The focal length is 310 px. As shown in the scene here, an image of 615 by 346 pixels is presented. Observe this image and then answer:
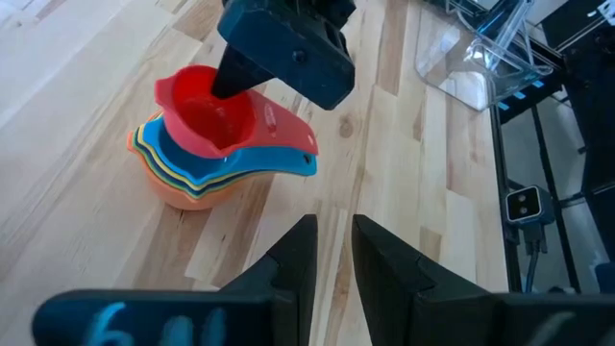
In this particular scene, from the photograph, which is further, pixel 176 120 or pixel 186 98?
pixel 186 98

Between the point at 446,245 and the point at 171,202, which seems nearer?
the point at 171,202

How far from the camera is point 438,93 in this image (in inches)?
19.74

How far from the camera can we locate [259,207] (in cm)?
30.3

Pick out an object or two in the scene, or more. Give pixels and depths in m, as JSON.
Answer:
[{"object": "top blue cup", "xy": [280, 159], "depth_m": 0.220}]

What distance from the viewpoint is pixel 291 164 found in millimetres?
224

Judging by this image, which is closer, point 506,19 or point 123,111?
point 123,111

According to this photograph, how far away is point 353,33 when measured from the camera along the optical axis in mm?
486

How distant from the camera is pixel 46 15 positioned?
0.305m

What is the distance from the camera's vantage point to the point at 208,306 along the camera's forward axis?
35mm

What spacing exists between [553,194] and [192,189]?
252.5 cm

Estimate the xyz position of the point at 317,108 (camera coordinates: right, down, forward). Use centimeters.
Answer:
(1.0, -8.4, 38.9)

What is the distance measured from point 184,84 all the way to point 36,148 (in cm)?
15.5

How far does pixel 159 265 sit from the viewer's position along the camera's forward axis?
0.819 feet

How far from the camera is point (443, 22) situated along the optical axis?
2.024 ft

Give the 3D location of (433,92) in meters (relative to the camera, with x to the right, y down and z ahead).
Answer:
(0.200, -0.133, 0.497)

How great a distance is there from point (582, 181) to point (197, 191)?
9.498ft

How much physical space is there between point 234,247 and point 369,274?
0.214 m
